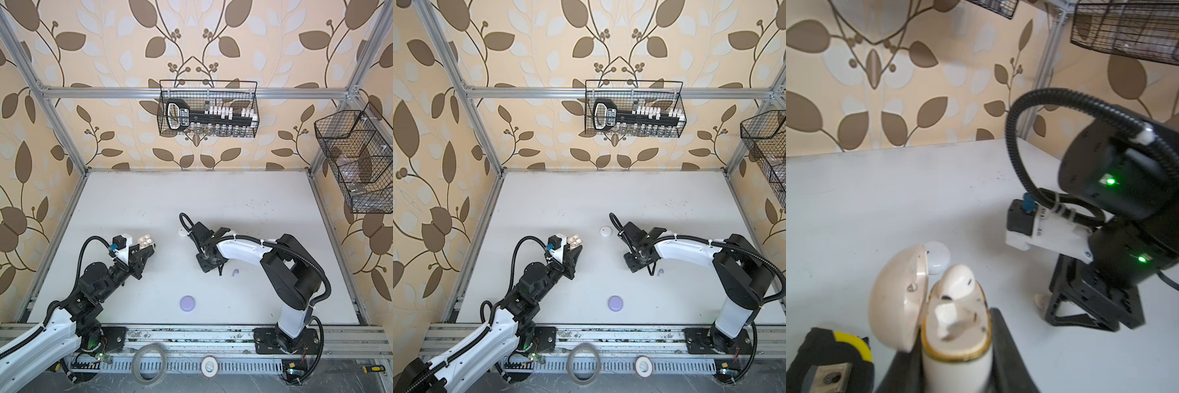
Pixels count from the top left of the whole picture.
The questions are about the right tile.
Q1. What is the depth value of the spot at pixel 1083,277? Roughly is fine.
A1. It's roughly 22 cm from the lens.

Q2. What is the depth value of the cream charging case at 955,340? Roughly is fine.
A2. It's roughly 6 cm from the lens.

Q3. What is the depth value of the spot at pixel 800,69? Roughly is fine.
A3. It's roughly 39 cm from the lens.

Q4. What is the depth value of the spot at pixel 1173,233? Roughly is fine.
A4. It's roughly 19 cm from the lens.

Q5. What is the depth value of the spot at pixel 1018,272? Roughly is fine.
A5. It's roughly 34 cm from the lens.

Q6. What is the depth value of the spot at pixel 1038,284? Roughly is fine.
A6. It's roughly 34 cm from the lens.

